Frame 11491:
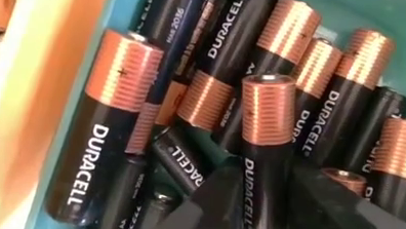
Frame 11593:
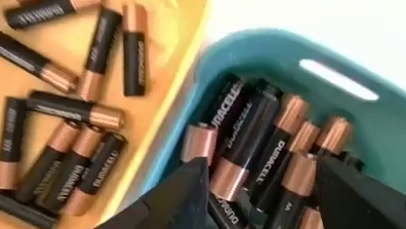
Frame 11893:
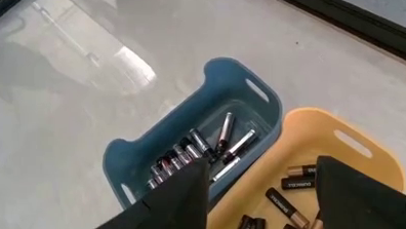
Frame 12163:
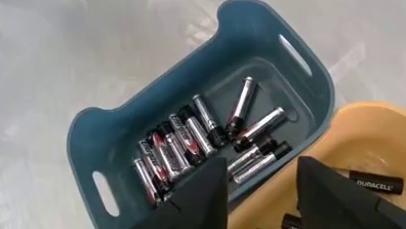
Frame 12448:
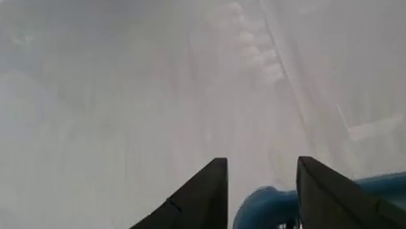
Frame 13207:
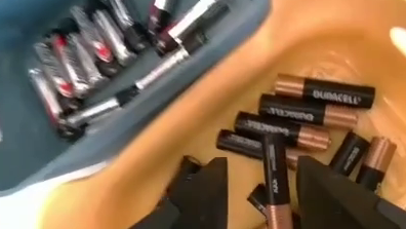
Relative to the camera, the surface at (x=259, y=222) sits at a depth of 0.151 m.
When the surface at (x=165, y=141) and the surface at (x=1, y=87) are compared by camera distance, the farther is the surface at (x=1, y=87).
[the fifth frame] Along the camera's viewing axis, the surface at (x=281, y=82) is 0.264 m out.
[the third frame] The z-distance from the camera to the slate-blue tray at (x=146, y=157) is 0.339 m.
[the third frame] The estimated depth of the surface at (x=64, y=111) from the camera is 0.449 m.
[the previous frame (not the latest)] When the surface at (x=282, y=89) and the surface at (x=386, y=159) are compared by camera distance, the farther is the surface at (x=282, y=89).
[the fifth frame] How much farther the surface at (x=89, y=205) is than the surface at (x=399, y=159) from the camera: 0.036 m.
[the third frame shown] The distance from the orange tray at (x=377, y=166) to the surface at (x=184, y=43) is 0.280 m.
